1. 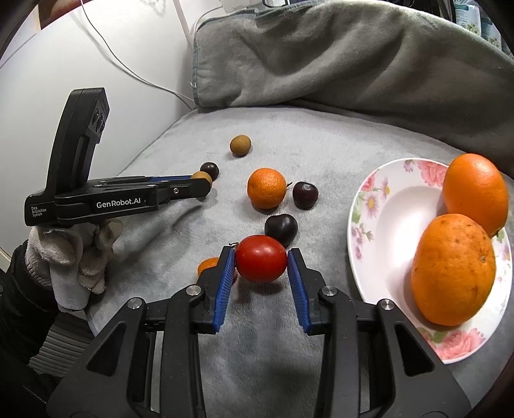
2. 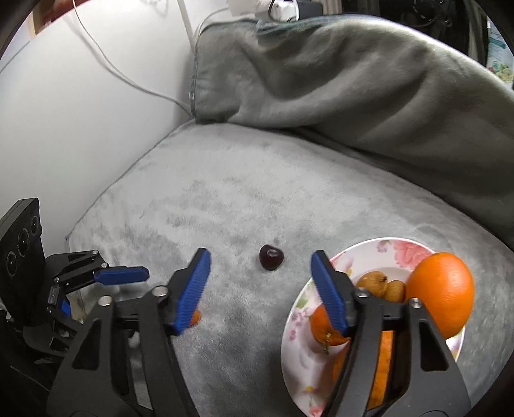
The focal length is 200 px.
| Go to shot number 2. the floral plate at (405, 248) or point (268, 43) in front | the floral plate at (405, 248) |
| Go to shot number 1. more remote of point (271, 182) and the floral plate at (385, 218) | point (271, 182) |
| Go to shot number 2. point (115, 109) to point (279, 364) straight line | 457 millimeters |
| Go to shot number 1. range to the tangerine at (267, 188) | 169 millimeters |
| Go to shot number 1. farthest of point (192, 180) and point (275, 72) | point (275, 72) |
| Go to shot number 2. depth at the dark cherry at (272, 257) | 179 millimeters |
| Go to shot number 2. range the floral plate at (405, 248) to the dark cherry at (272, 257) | 130 millimeters |
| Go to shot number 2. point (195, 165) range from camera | 308 millimeters |
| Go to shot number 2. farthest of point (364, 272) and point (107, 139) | point (107, 139) |
